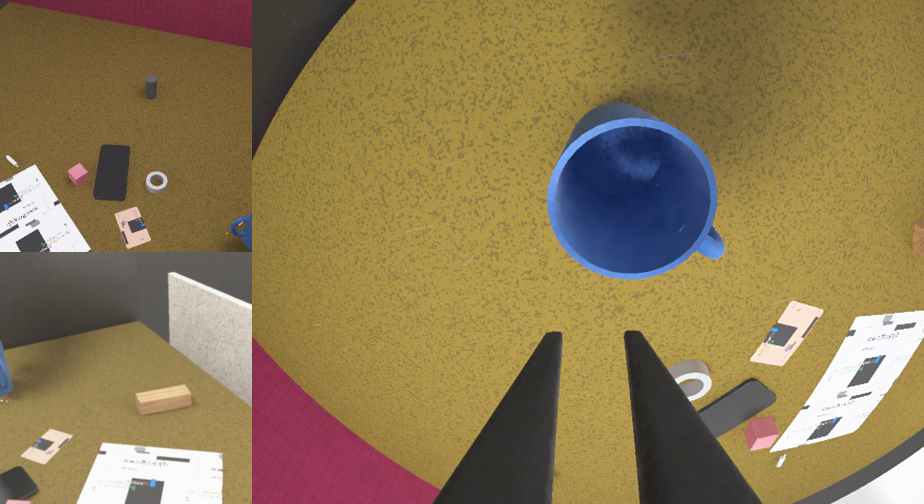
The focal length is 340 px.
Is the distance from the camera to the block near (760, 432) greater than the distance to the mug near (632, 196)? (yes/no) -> Yes.
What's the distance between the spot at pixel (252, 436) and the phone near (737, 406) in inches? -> About 28.4 inches.
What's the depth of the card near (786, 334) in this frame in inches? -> About 12.4 inches.
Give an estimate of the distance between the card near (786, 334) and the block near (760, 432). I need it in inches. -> About 6.5 inches.
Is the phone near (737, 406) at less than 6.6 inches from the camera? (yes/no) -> No.
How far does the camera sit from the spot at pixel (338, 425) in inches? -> About 17.5 inches.
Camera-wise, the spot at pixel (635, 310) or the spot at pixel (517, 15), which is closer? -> The spot at pixel (517, 15).
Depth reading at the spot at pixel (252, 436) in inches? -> About 11.1 inches.
